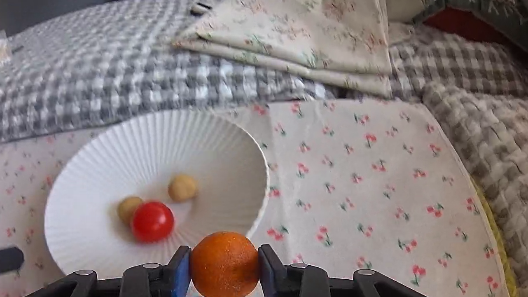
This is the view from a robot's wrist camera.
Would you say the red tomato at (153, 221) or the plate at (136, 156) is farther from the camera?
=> the plate
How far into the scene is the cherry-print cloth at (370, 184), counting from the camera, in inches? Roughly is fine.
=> 11 inches
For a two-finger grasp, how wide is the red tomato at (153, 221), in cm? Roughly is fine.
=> 4 centimeters
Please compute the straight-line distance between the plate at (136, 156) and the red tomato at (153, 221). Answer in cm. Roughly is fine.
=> 10 centimeters
